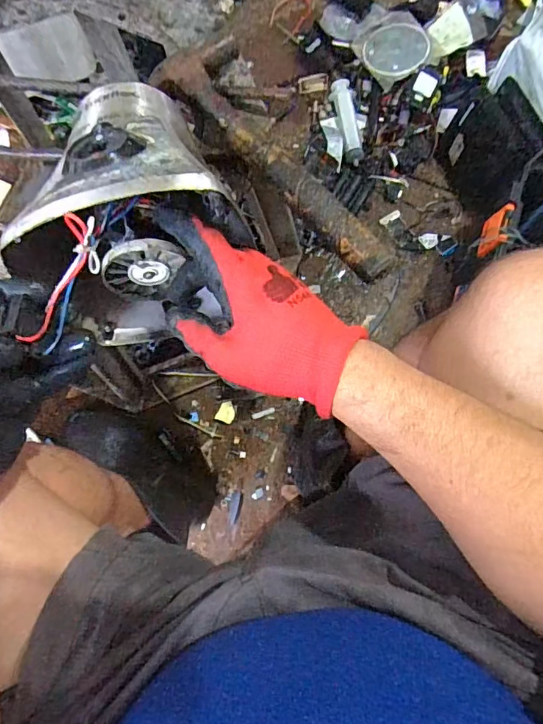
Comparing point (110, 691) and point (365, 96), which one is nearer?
point (110, 691)

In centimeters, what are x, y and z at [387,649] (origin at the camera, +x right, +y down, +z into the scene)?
(7.9, 19.6, 32.4)

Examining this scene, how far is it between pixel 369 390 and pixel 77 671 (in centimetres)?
26.1

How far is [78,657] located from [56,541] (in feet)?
0.282

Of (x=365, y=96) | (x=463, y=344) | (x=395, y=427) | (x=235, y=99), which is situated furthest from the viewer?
(x=365, y=96)

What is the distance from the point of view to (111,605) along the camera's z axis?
1.098ft

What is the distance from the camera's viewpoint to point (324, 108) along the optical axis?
861 millimetres

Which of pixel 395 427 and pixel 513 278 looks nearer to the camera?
pixel 395 427

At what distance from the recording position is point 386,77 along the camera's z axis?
0.844 meters

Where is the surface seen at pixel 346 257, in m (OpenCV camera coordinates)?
(0.062, -0.086, 0.392)

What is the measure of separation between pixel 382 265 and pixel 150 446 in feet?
1.689

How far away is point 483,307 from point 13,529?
0.379 m

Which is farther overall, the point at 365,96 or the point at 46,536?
the point at 365,96

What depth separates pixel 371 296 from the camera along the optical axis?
0.816 m

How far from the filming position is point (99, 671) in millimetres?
313

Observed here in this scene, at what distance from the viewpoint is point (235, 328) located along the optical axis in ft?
1.001

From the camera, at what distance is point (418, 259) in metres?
0.817

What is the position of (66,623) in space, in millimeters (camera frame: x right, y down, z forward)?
(-137, 175, 316)

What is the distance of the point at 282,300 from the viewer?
0.304 metres

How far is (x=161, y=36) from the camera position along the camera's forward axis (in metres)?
0.505

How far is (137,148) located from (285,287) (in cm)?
13.9

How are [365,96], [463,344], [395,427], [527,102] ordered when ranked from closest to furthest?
[395,427], [463,344], [527,102], [365,96]

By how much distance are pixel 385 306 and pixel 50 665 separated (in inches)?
26.75
